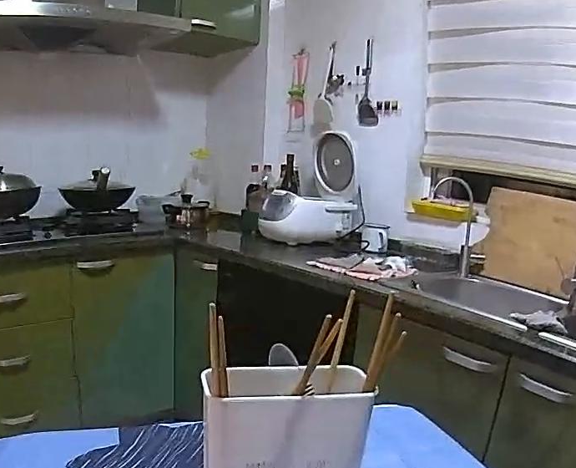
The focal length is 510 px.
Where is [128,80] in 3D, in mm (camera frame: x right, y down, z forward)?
(-711, -745, 2260)

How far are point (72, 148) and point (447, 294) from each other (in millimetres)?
1691

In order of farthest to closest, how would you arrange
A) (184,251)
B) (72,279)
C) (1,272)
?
(184,251), (72,279), (1,272)

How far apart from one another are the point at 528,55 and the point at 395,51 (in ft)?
1.673

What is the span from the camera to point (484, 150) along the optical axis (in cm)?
163.9

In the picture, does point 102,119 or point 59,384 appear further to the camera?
point 102,119

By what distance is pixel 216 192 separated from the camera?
98.09 inches

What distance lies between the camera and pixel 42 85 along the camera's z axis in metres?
1.989

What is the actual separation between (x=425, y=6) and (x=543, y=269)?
3.399 ft

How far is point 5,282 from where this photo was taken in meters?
1.477

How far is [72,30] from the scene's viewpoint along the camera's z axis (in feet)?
5.757

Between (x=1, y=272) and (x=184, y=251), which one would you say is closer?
(x=1, y=272)

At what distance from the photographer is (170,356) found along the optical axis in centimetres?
194.0

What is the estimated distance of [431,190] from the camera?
1.831 m

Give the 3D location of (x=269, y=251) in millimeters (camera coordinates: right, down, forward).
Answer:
(-58, 56, 1607)

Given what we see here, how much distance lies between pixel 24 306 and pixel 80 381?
14.51 inches

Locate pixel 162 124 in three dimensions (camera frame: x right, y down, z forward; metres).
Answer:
(-0.583, -0.546, 2.399)

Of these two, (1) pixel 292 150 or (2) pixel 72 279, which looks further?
(1) pixel 292 150

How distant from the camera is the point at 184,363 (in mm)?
1905

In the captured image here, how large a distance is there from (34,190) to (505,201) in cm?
158.8

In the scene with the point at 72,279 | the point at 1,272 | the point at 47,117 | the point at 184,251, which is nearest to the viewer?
the point at 1,272

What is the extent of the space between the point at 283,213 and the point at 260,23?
1.014 meters

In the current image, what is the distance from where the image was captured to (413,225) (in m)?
1.762
